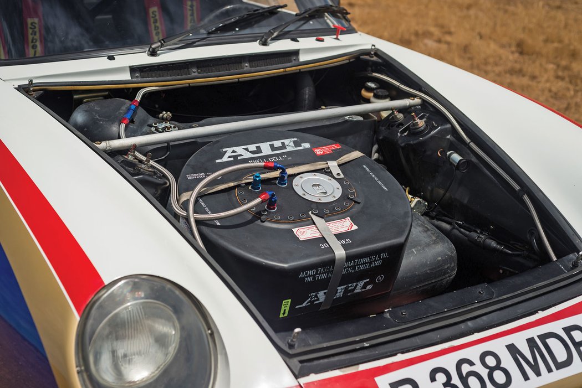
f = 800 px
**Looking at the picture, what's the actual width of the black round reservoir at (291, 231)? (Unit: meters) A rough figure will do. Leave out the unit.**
0.6

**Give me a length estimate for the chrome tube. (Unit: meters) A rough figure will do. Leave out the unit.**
0.9

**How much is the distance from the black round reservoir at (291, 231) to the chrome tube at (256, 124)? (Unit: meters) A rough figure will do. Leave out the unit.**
0.5

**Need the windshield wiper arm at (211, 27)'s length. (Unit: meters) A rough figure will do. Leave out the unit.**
0.5

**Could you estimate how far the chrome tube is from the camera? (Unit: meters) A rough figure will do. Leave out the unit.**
2.2

